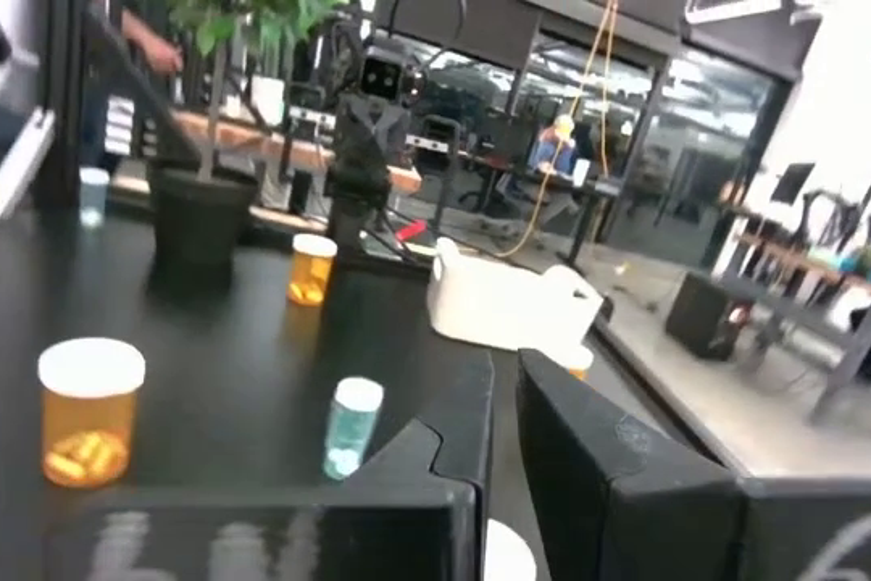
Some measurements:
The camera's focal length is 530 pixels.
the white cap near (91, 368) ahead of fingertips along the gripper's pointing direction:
14.2 centimeters
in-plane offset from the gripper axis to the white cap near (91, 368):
20.3 centimeters left, 7.8 centimeters down
